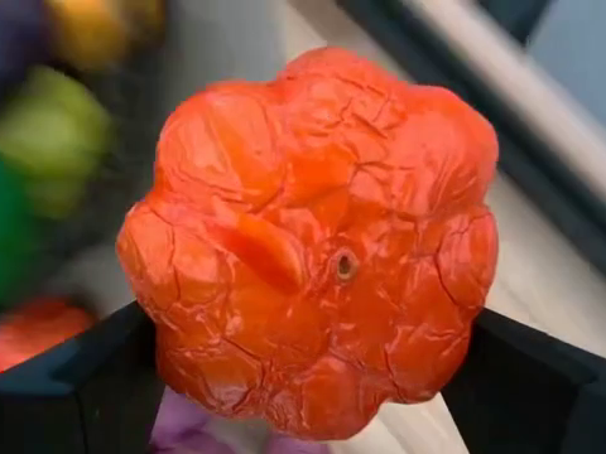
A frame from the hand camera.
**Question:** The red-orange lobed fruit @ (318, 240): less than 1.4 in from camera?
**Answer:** no

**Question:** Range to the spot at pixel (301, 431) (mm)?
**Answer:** Maybe 78 mm.

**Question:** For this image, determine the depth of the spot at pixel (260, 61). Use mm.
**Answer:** The spot at pixel (260, 61) sits about 230 mm away.

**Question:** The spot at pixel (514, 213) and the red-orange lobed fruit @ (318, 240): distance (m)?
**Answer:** Straight line: 0.172 m.

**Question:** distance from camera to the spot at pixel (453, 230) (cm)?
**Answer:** About 7.7 cm from the camera.

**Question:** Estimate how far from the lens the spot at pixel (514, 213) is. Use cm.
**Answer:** 21.1 cm or so.

